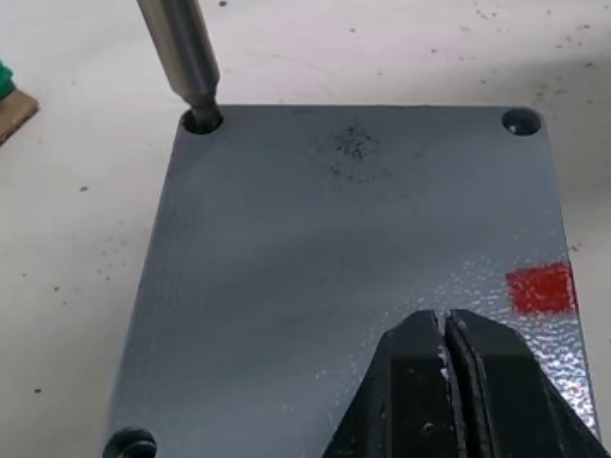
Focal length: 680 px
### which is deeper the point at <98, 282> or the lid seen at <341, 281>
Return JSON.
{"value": "point at <98, 282>"}

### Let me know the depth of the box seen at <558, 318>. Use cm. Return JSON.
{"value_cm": 10.2}

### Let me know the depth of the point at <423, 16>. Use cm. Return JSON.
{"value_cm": 24.6}

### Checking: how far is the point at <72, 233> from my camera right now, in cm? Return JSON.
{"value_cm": 19.9}

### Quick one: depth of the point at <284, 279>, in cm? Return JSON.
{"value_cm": 11.2}

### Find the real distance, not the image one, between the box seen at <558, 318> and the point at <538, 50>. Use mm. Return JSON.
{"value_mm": 155}

